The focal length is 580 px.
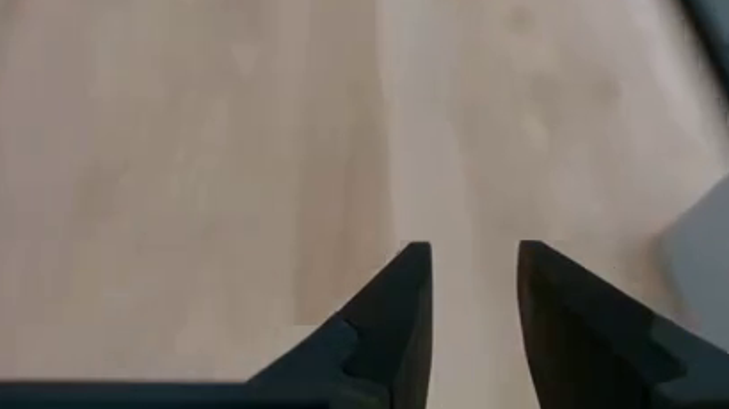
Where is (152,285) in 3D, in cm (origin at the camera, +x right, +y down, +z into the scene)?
(-8.3, 3.1, 23.7)

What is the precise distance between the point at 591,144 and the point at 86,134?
0.285m

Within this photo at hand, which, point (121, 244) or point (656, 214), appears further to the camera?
point (656, 214)

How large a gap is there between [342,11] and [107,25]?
5.12 inches

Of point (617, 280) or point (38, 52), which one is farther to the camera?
point (617, 280)

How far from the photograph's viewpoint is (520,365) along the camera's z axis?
0.880ft

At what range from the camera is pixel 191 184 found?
26.3 cm

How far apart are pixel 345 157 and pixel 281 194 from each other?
0.041 meters

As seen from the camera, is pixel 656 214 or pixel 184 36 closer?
pixel 184 36

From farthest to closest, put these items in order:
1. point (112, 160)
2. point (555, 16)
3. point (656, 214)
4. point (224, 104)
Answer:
point (555, 16), point (656, 214), point (224, 104), point (112, 160)

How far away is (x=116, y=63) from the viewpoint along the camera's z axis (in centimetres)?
28.1

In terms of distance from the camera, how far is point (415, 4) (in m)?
0.373

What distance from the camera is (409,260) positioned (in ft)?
0.316

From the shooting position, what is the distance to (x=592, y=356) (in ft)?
0.226

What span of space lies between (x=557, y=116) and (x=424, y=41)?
9.9 cm

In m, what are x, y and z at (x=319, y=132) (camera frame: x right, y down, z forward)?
(-0.023, -0.037, 0.298)

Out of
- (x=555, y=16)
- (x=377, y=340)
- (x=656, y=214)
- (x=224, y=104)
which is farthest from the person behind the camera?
(x=555, y=16)

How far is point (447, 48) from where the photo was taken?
36.2cm

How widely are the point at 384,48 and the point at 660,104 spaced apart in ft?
0.720

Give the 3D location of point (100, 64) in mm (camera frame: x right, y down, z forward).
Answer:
(-123, -66, 277)

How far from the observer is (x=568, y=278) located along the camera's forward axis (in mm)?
85

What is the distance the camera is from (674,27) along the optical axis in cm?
47.1

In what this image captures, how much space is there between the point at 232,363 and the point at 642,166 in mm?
284
